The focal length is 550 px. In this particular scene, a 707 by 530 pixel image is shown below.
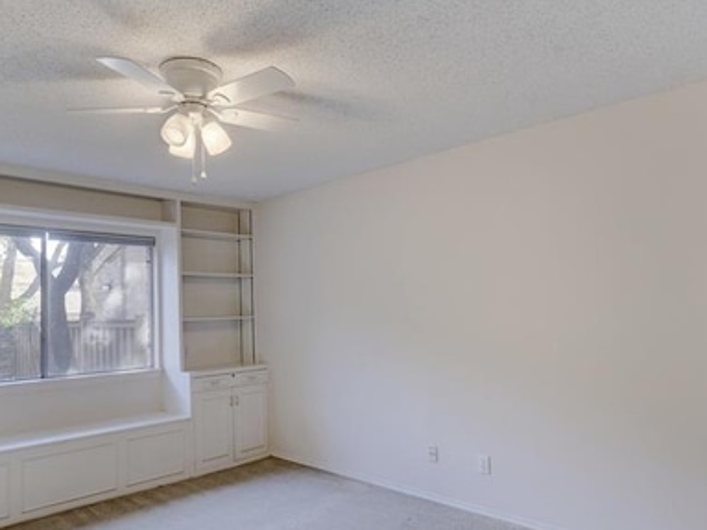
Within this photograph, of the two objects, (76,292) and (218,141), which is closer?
(218,141)

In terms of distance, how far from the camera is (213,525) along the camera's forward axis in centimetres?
349

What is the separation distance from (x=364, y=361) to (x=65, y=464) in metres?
2.32

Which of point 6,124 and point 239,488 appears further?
point 239,488

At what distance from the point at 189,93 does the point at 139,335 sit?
10.3 feet

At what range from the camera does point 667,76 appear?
2.84 meters

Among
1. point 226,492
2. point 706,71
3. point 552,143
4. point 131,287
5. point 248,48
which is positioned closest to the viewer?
point 248,48

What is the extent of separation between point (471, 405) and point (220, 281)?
9.06 feet

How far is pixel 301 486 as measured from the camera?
4231mm

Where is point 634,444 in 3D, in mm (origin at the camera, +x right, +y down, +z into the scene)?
(1504, 969, 3073)

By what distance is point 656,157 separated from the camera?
304 centimetres

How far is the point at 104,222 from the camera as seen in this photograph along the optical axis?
4.48 metres

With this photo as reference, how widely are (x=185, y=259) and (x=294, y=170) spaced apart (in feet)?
5.08

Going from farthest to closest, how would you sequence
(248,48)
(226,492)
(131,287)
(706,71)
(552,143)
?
(131,287)
(226,492)
(552,143)
(706,71)
(248,48)

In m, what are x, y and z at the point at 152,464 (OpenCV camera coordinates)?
(-1.60, 1.58, 4.26)

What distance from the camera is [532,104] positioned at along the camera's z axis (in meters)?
3.13

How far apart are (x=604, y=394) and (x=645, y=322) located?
46 centimetres

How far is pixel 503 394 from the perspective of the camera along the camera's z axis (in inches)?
142

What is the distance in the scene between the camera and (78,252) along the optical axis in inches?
179

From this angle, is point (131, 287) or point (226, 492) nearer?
point (226, 492)

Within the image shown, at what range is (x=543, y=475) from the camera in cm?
341

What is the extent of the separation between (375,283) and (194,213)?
1991 mm

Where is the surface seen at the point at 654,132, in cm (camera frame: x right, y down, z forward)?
(157, -70, 304)
